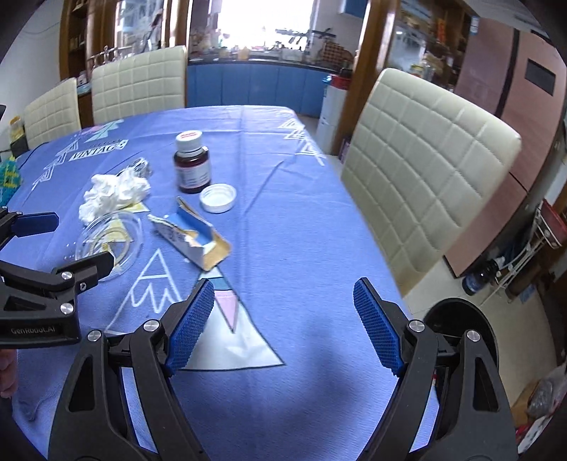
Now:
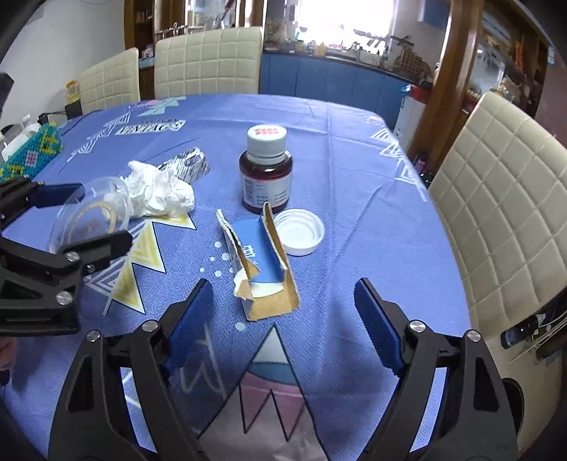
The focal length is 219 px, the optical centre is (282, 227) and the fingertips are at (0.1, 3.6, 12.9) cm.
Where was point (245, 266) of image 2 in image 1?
[188, 234]
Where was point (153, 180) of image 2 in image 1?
[117, 182]
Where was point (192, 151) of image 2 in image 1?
[138, 160]
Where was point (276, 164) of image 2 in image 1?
[197, 155]
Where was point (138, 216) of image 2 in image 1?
[111, 212]
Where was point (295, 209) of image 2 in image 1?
[215, 184]
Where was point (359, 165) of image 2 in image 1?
[265, 149]
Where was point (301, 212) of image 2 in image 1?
[220, 185]
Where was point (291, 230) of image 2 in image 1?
[214, 199]
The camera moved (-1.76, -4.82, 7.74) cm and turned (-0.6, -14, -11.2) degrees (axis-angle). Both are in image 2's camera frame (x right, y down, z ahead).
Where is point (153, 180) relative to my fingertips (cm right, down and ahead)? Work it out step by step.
In image 1: (117, 182)
Lens distortion: too large to triangulate
Depth ≈ 17.0 cm
Right of the camera ≈ -11.7 cm
Down from the camera ≈ -4.2 cm
From the fingertips = (right, down, depth) − fingertips = (-11.7, -4.2, 17.0) − (0.1, 3.6, 12.9) = (-11.8, -7.8, 4.1) cm
If I closed now, would that point be between the fingertips? no
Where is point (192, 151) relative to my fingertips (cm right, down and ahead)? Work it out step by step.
In image 1: (138, 160)
Lens distortion: too large to triangulate
Depth ≈ 22.5 cm
Right of the camera ≈ -10.3 cm
Down from the camera ≈ -8.8 cm
From the fingertips = (right, down, depth) − fingertips = (-10.3, -8.8, 22.5) − (0.1, 3.6, 12.9) = (-10.4, -12.4, 9.6) cm
If I closed now, would that point be between the fingertips? no
